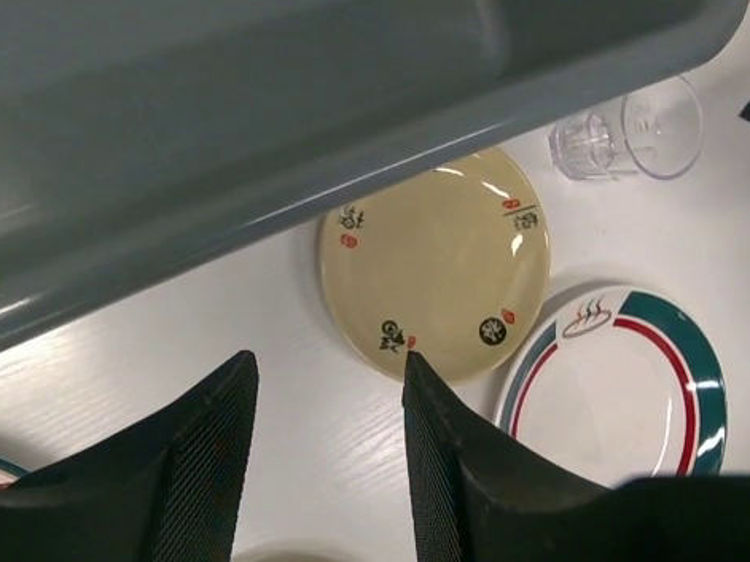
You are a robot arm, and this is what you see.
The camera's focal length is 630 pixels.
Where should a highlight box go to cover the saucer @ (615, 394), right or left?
right
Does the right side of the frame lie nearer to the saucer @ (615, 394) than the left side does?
yes
